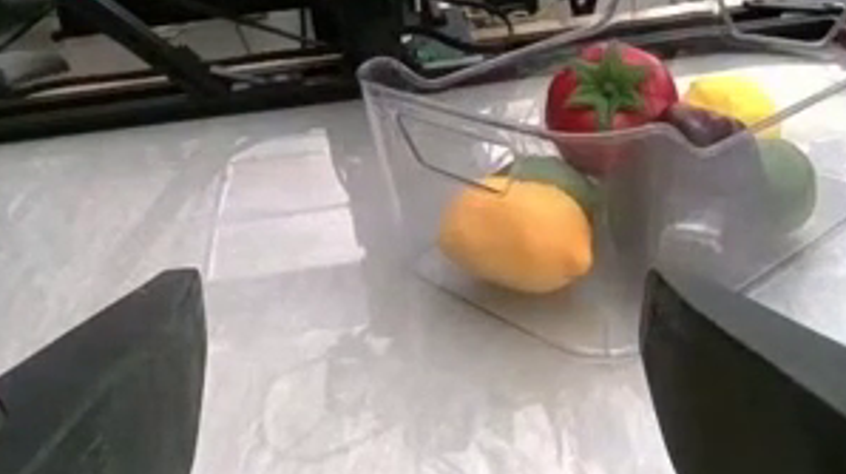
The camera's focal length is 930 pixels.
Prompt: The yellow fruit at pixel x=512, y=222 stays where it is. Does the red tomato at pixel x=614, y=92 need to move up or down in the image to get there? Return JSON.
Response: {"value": "down"}

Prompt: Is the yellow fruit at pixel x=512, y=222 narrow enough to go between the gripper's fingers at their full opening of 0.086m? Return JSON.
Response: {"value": true}

